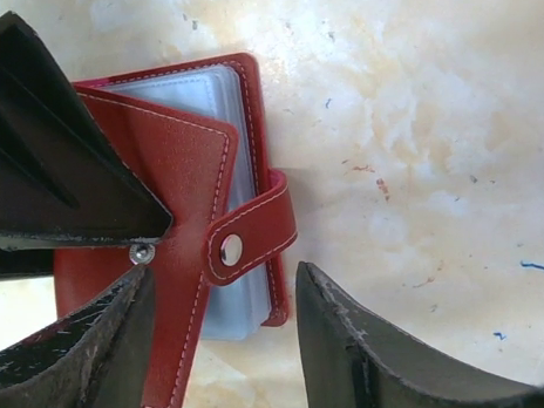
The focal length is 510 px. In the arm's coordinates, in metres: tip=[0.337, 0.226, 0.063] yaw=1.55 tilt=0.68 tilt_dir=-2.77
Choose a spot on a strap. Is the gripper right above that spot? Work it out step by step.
Strap: at (253, 232)
Where the gripper would land: (224, 273)
Gap right in the image ≈ 0.007 m
Gap up in the image ≈ 0.010 m
Image right, in the arm's axes = (cos(yaw), sin(yaw)) = (cos(1.55), sin(1.55)) = (0.021, 1.000)
Image up, in the arm's axes = (-sin(yaw), cos(yaw)) = (-1.000, 0.021)
Move = gap right × image right + gap up × image up = 0.007 × (0.021, 1.000) + 0.010 × (-1.000, 0.021) = (-0.010, 0.007) m
Target = tip + move = (0.337, 0.226) + (-0.010, 0.007) = (0.327, 0.233) m
Length of the move = √((-0.010)² + 0.007²) = 0.012 m
Lined up (within 0.02 m)? 0.012 < 0.02, so yes
